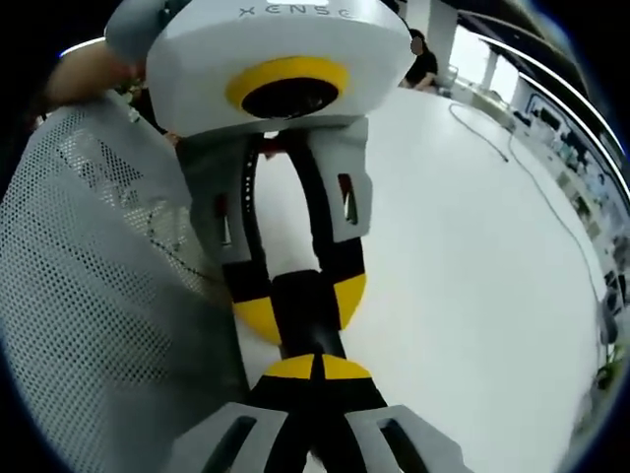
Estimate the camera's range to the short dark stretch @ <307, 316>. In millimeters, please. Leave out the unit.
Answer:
132
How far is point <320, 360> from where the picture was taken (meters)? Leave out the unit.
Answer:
0.10
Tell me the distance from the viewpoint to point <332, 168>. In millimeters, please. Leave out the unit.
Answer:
89
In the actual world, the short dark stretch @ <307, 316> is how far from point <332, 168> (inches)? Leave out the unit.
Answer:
4
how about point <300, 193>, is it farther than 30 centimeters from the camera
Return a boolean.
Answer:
False
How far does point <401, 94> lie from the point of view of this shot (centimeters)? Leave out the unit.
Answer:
49
